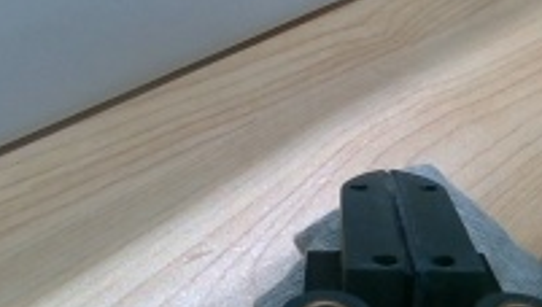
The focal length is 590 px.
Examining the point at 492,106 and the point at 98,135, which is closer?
the point at 98,135

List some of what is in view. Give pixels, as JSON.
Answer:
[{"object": "grey cloth", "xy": [481, 232]}]

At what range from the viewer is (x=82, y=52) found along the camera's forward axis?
15.4 cm

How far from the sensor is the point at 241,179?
0.517 ft

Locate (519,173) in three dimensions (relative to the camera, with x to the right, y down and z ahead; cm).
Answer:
(7.3, 0.6, 16.5)

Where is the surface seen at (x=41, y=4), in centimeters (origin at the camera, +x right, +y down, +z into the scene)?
(-5.1, -3.4, 13.9)

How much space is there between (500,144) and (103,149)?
11.5cm

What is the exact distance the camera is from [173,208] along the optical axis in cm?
14.9

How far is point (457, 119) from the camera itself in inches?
7.08

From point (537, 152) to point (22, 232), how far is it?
0.473 ft

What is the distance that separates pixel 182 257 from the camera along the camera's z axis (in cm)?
14.0

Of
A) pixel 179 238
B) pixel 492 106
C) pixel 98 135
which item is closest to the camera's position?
pixel 179 238

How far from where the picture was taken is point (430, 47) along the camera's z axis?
20.4 cm

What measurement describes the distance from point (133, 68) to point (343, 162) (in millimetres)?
64

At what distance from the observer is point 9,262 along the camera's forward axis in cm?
13.7

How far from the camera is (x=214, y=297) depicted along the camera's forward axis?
0.13 m

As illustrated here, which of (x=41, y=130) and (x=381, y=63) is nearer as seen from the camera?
(x=41, y=130)
